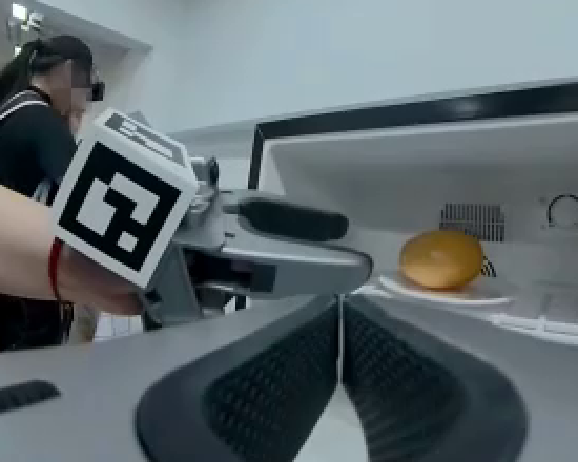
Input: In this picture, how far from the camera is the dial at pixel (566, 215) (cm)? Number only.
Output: 30.2
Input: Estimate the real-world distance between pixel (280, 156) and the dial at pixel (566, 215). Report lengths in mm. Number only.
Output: 358
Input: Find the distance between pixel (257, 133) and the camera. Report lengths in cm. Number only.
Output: 38.4
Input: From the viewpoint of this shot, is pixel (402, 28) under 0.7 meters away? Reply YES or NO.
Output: NO
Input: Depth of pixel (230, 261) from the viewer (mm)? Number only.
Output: 186
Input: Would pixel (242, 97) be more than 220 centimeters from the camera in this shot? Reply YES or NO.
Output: NO
